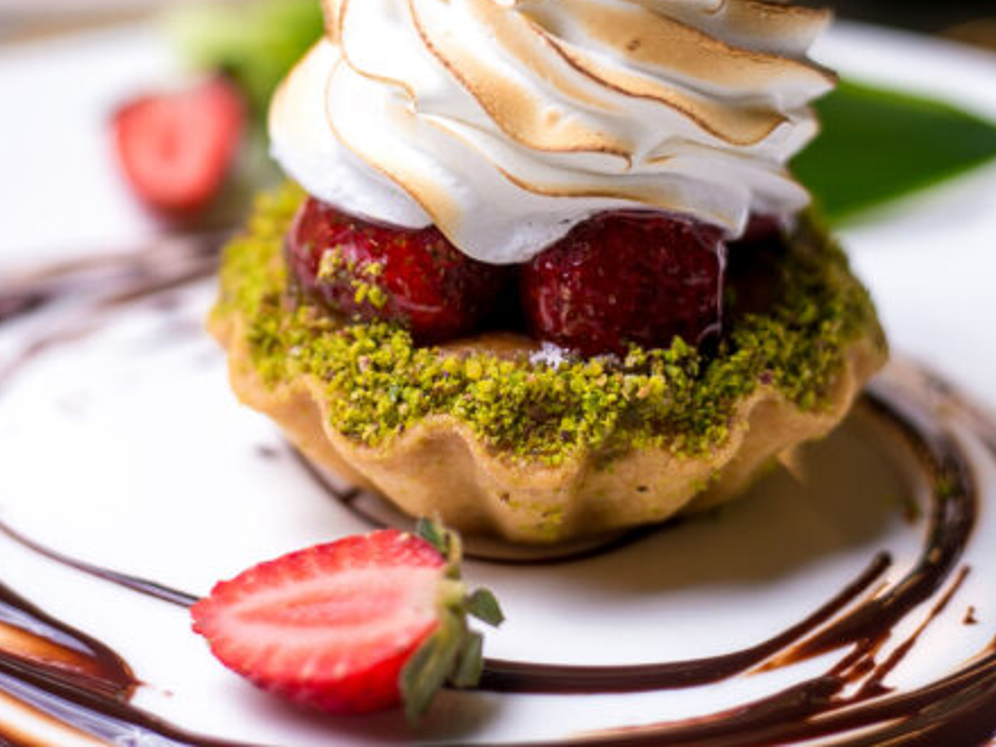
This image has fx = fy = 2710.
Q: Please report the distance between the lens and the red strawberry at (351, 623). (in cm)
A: 29.3 centimeters.
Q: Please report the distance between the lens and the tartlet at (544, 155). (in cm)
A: 32.0 centimeters.
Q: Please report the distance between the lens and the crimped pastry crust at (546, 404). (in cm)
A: 31.8 centimeters.
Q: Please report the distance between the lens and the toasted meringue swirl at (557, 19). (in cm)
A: 32.3 centimeters.
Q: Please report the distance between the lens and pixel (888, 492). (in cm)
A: 34.1 centimeters.
